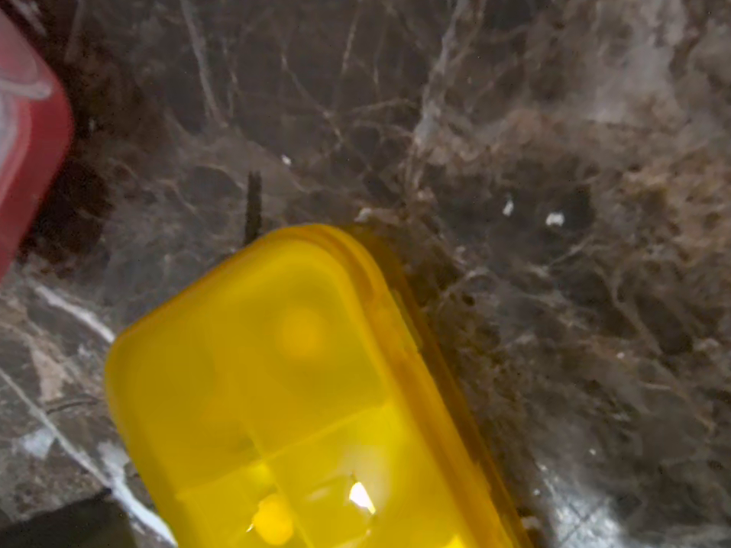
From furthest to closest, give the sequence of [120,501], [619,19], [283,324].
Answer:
[120,501] > [283,324] > [619,19]

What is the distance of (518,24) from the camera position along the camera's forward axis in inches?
3.65

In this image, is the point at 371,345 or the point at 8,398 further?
the point at 8,398

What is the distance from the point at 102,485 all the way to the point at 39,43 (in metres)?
0.109

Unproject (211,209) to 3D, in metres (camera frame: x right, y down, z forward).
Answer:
(-0.033, -0.013, 0.131)

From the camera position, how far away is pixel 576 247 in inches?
3.63

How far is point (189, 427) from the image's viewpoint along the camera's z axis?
4.55 inches

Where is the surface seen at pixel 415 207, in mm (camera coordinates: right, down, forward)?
(11, -12, 107)

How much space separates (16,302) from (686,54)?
0.176 metres

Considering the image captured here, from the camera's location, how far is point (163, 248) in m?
0.139

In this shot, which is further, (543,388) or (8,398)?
(8,398)

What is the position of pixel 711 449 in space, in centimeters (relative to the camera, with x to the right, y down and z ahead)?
(6.6, 3.1, 8.4)

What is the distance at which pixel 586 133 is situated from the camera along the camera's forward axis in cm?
8.9

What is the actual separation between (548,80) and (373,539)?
0.088 meters

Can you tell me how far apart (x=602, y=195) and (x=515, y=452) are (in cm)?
5.3

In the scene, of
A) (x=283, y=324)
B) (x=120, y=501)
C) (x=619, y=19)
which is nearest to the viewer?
(x=619, y=19)

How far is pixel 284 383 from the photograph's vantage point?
0.105 m

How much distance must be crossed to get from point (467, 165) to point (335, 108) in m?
0.030

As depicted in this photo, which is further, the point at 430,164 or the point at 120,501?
the point at 120,501

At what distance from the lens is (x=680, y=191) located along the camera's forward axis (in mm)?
82

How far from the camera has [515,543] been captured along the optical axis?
9.5cm

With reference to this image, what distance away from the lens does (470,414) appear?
0.340 feet

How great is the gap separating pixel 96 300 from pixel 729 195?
151 millimetres
